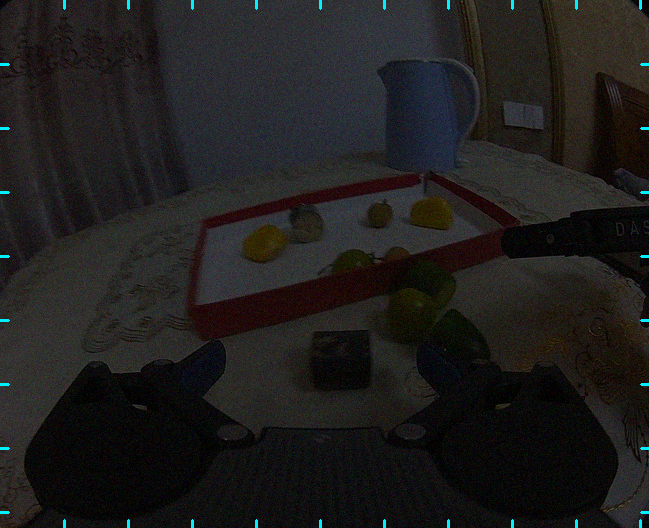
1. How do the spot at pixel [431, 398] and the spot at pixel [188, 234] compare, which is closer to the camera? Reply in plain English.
From the camera's viewpoint, the closer of the spot at pixel [431, 398] and the spot at pixel [188, 234] is the spot at pixel [431, 398].
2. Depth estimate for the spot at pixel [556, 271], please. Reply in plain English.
The camera sees the spot at pixel [556, 271] at a depth of 9.2 in.
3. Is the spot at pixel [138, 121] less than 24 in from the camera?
No
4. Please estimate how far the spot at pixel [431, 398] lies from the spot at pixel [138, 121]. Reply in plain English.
The spot at pixel [431, 398] and the spot at pixel [138, 121] sit about 54.1 in from each other.
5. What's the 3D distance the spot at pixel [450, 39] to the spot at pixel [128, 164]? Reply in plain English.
The spot at pixel [128, 164] lies at a distance from the spot at pixel [450, 39] of about 52.9 in.
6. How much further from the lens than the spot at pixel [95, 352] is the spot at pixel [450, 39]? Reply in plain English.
Measured from the camera, the spot at pixel [450, 39] sits behind the spot at pixel [95, 352] by 23.6 in.
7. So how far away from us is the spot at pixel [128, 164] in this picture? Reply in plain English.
The range from the camera to the spot at pixel [128, 164] is 39.0 in.
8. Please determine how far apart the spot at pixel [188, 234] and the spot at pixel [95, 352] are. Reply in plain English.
The distance separating the spot at pixel [188, 234] and the spot at pixel [95, 352] is roughly 9.6 in.
